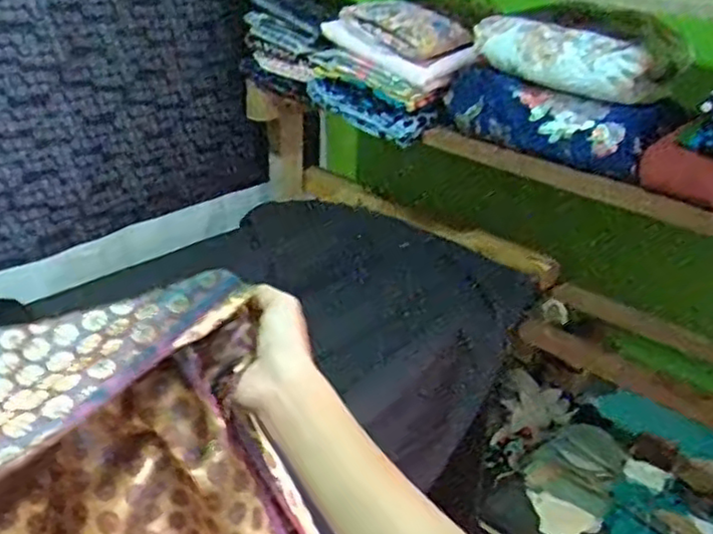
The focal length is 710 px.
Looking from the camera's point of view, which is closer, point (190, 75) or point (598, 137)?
point (598, 137)

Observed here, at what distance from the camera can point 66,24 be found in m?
1.032

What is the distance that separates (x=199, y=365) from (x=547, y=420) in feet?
2.415

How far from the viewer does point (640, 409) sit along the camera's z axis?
3.529 ft

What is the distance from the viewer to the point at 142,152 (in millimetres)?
1199

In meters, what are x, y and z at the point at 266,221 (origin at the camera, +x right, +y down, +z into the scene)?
(-0.157, -0.080, 1.236)

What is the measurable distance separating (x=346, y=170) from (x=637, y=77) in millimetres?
808

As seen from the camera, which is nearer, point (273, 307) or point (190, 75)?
point (273, 307)

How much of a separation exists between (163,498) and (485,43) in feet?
2.281

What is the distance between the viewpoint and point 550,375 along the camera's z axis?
1.173 metres

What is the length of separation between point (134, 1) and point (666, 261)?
0.865 meters

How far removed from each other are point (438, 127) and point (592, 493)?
558 millimetres

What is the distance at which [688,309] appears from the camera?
95.9cm

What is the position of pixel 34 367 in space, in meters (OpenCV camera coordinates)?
(-0.210, 0.066, 0.460)

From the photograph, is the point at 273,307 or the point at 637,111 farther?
the point at 637,111

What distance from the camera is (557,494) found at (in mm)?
1000

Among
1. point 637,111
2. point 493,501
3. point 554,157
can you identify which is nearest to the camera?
point 637,111

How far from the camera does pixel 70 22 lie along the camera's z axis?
1.034m

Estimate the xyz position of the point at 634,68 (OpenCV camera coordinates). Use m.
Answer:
(0.320, -0.229, 0.816)

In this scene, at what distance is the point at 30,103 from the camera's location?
40.42 inches

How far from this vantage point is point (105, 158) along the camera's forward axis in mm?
1149

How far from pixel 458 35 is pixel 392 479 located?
2.436 ft

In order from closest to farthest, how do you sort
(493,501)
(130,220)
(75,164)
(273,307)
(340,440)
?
(340,440)
(273,307)
(493,501)
(75,164)
(130,220)
